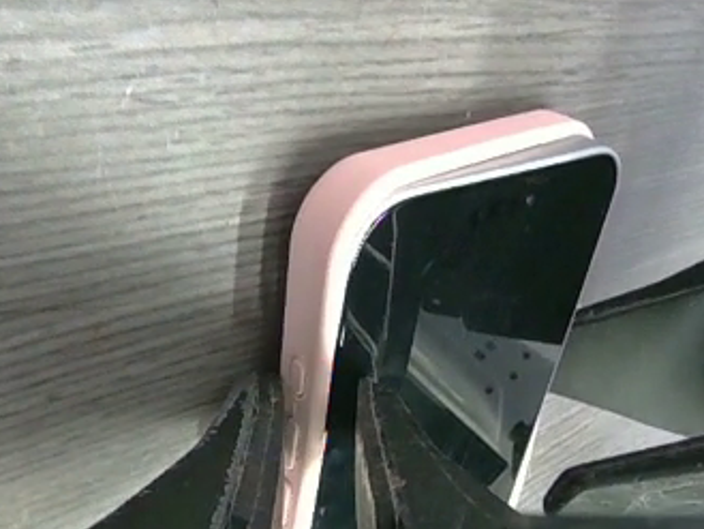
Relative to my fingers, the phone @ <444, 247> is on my right.
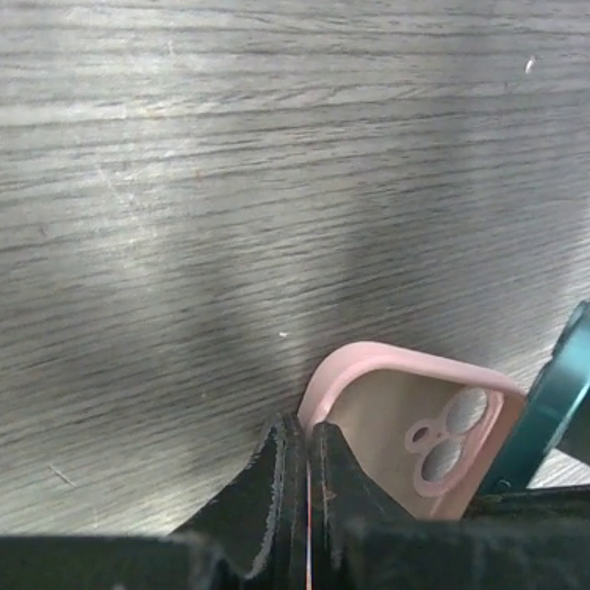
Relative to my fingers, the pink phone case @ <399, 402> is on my right.
